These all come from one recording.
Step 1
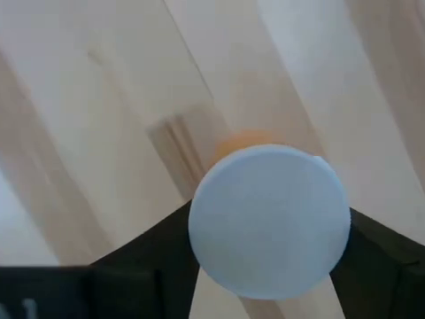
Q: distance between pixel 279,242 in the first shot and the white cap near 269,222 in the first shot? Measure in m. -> 0.007
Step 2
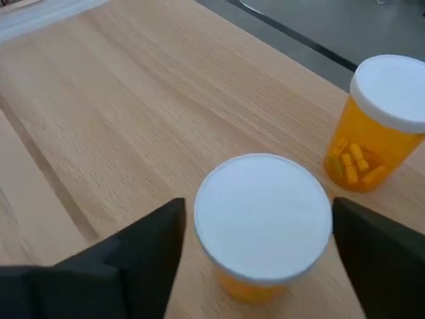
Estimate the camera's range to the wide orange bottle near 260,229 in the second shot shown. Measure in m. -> 0.085
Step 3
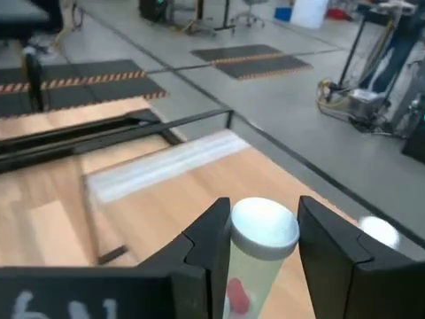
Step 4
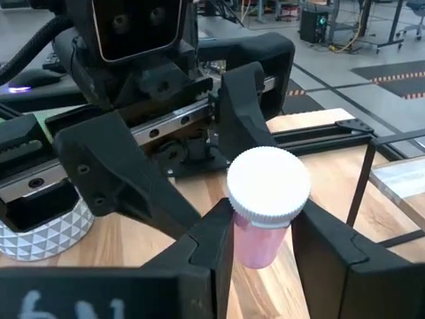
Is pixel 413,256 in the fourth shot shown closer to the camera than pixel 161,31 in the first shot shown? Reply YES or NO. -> NO
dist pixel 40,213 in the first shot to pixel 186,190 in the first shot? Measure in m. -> 0.089
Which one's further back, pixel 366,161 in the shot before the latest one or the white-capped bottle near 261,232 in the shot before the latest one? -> pixel 366,161 in the shot before the latest one
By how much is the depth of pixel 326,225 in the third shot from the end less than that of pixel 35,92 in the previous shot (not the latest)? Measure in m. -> 1.091
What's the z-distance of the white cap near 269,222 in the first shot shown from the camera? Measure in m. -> 0.077
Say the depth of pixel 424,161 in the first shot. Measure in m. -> 0.160
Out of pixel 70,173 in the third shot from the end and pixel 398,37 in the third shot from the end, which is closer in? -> pixel 70,173 in the third shot from the end
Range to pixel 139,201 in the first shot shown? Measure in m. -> 0.175
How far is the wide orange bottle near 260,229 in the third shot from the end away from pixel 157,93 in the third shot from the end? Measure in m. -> 0.160
